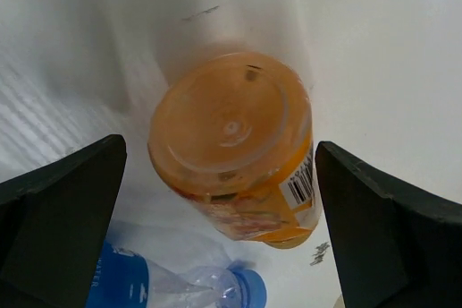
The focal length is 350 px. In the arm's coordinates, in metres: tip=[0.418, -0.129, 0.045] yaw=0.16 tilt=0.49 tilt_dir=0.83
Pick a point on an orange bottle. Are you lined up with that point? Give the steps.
Orange bottle: at (231, 143)
Going straight down, the gripper lands at: (218, 146)
Gap right in the image ≈ 0.000 m
Gap up in the image ≈ 0.013 m
Image right, in the arm's axes = (cos(yaw), sin(yaw)) = (cos(0.16), sin(0.16)) = (0.987, 0.159)
Image up, in the arm's axes = (-sin(yaw), cos(yaw)) = (-0.159, 0.987)
Move = gap right · image right + gap up · image up = 0.000 · (0.987, 0.159) + 0.013 · (-0.159, 0.987) = (-0.002, 0.013) m
Goal = tip + move = (0.418, -0.129) + (-0.002, 0.013) = (0.416, -0.116) m
Distance to move = √((-0.002)² + 0.013²) = 0.013 m
Lined up (within 0.02 m)? 0.013 < 0.02, so yes
